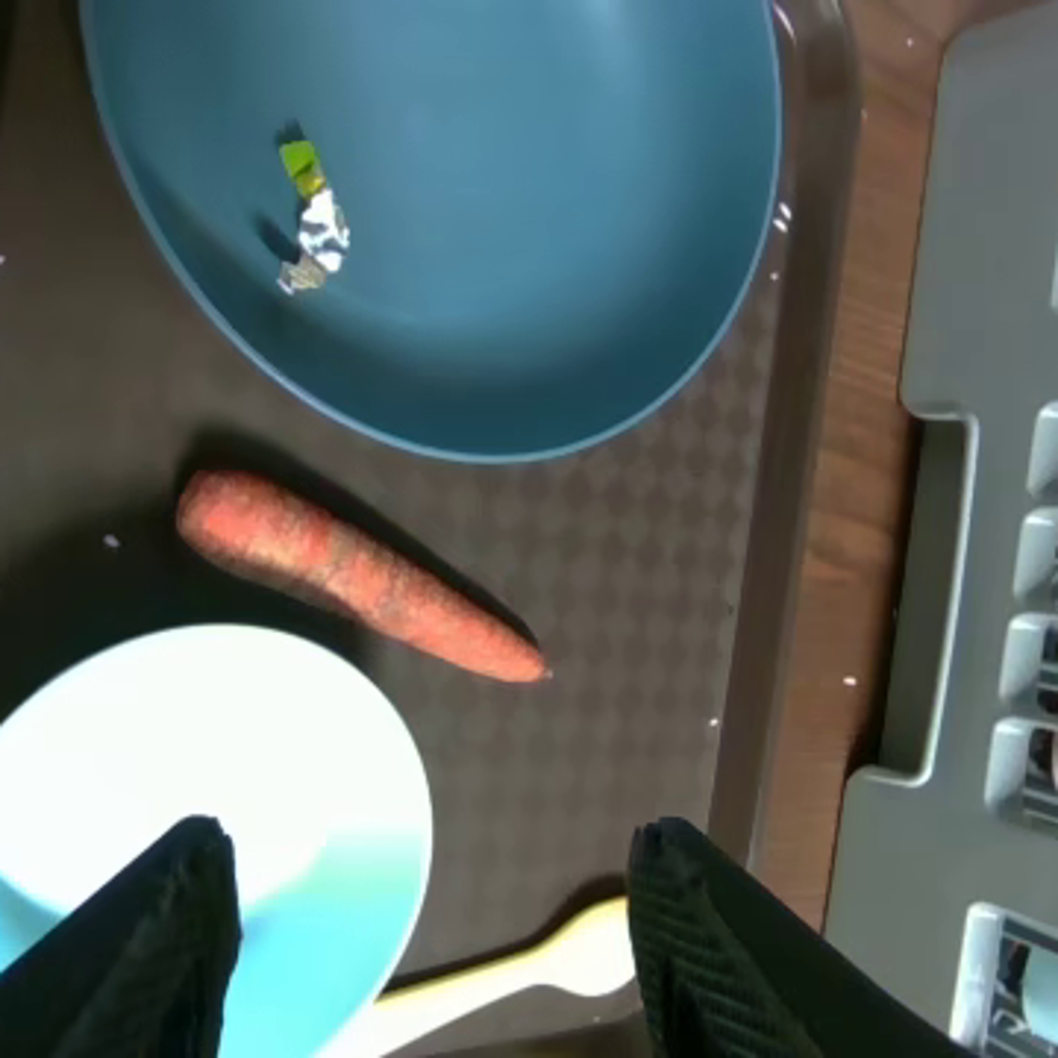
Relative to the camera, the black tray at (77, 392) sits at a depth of 9.6 inches.
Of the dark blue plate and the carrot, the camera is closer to the carrot.
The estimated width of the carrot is 0.8 inches.
